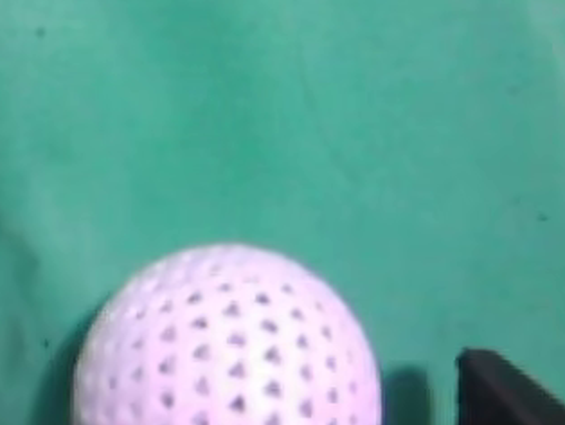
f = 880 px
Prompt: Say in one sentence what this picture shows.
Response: A white ball covered in small dark dimples sits on a green surface, with part of a dark object showing at the lower right.

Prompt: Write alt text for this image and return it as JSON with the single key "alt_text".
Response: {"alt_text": "Close-up of a white dimpled ball on a green surface, with a dark blurry object at the lower right edge."}

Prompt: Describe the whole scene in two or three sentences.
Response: A pinkish-white ball with rows of small dark dimples rests on a plain green surface, cut off by the bottom edge of the view. The surface has a few dark specks and faint marks. A dark, blurry object, possibly a gripper finger, pokes in at the lower right.

Prompt: I need the actual distance from the spot at pixel (402, 263) to the white dimpled ball at pixel (227, 406), not the on-screen one.
Response: About 0.049 meters.

